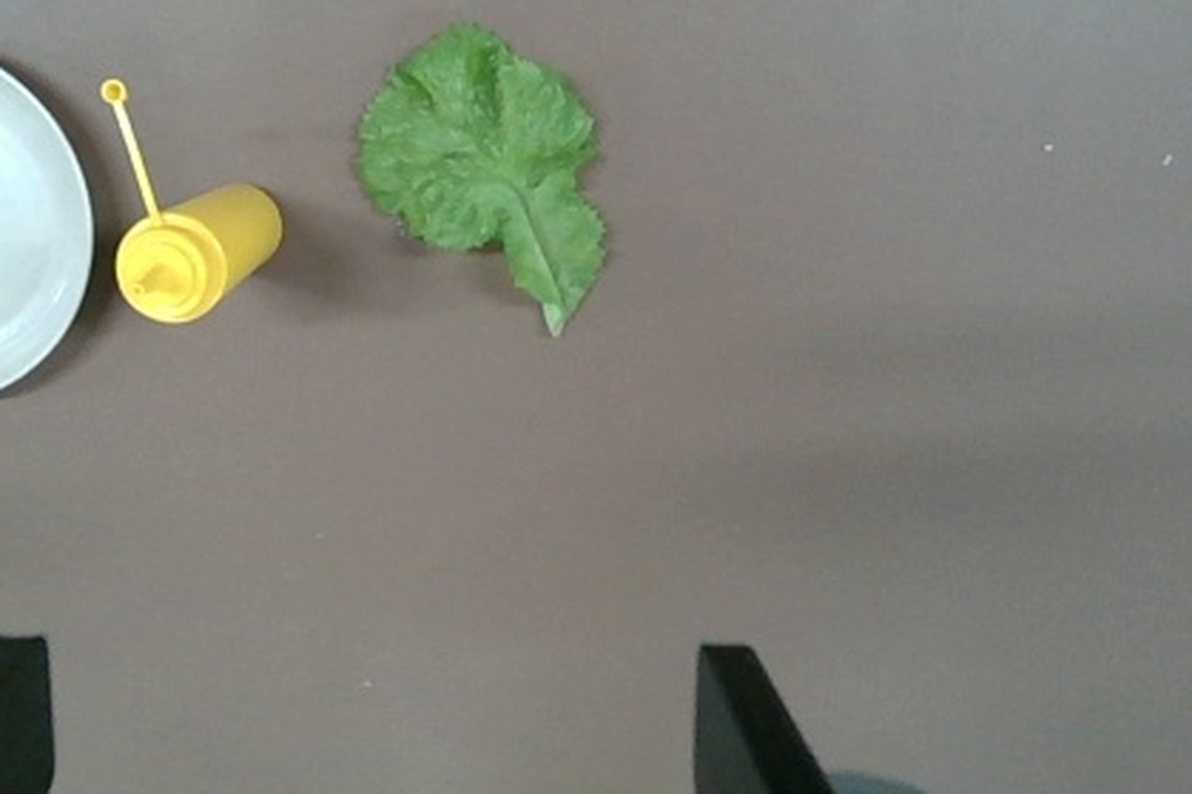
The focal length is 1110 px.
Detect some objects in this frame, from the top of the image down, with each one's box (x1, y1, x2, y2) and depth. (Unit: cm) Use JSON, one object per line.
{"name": "green lettuce leaf", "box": [358, 23, 606, 336], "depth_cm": 57.8}
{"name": "yellow toy cup", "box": [117, 185, 282, 324], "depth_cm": 45.5}

